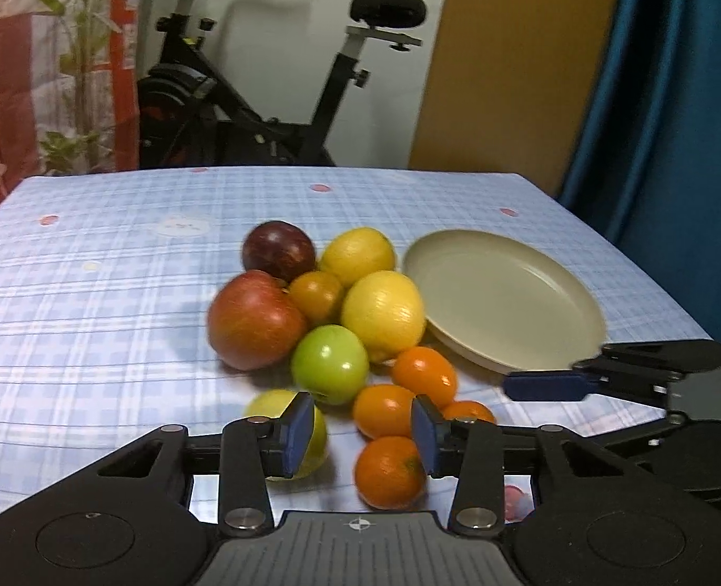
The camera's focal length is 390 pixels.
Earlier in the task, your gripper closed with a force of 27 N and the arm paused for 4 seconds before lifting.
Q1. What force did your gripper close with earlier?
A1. Your gripper closed with a force of 27 N.

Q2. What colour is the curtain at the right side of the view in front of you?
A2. Dark teal blue

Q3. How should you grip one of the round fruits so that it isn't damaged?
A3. Gently, around its middle

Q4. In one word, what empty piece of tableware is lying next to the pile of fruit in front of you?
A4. Plate

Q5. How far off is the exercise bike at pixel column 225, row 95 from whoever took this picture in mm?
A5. 1063

